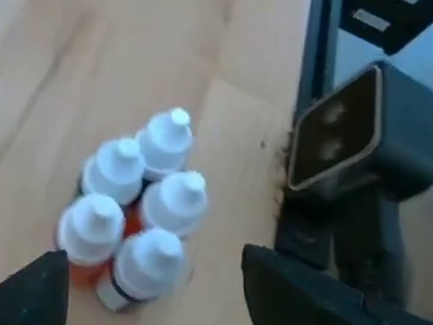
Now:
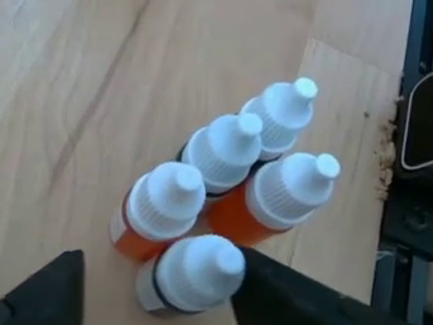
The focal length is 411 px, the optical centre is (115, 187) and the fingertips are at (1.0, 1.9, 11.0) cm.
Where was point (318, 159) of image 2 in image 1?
[187, 177]
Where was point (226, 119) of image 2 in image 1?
[111, 144]
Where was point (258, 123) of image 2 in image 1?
[135, 146]
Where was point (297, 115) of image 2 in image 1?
[176, 141]
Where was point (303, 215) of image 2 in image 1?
[185, 227]
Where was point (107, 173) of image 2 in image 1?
[24, 195]
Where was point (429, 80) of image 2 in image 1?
[311, 113]
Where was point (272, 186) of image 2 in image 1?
[155, 202]
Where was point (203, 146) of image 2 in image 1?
[95, 167]
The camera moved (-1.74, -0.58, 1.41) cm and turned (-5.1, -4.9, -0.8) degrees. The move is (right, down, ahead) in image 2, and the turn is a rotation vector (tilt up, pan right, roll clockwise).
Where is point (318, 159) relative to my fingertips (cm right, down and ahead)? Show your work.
Match in image 1: (187, 177)
Lens distortion: small
Without the rotation = (187, 177) rotated by (5.1, 4.9, 0.8) degrees = (225, 141)
Disparity in x = 225 - 318 = -93 px
Pixels from centre = 225 - 115 = 110 px
Depth = (focal length * move right - pixels from centre * move ahead) / disparity = (411 * (-1.74) - 110 * 1.41) / (-93) = (-715.14 - 155.1) / (-93) = -870.24 / (-93) = 9.4 cm
Right of the camera = (x - centre x) * depth / focal length = (318 - 115) * 9.4 / 411 = 4.6 cm
Down from the camera = (y - centre y) * depth / focal length = (159 - 187) * 9.4 / 411 = -0.6 cm
From the fingertips = (right, down, depth) - fingertips = (4.6, -0.6, 9.4) - (1.0, 1.9, 11.0) = (3.6, -2.5, -1.6) cm
Between the fingers? no
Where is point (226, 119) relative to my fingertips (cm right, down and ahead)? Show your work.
Match in image 1: (111, 144)
Lens distortion: small
Without the rotation = (111, 144) rotated by (5.1, 4.9, 0.8) degrees = (147, 107)
Disparity in x = 147 - 226 = -79 px
Pixels from centre = 147 - 115 = 32 px
Depth = (focal length * move right - pixels from centre * move ahead) / disparity = (411 * (-1.74) - 32 * 1.41) / (-79) = (-715.14 - 45.12) / (-79) = -760.26 / (-79) = 9.6 cm
Right of the camera = (x - centre x) * depth / focal length = (226 - 115) * 9.6 / 411 = 2.6 cm
Down from the camera = (y - centre y) * depth / focal length = (119 - 187) * 9.6 / 411 = -1.6 cm
From the fingertips = (right, down, depth) - fingertips = (2.6, -1.6, 9.6) - (1.0, 1.9, 11.0) = (1.6, -3.5, -1.4) cm
Between the fingers? no
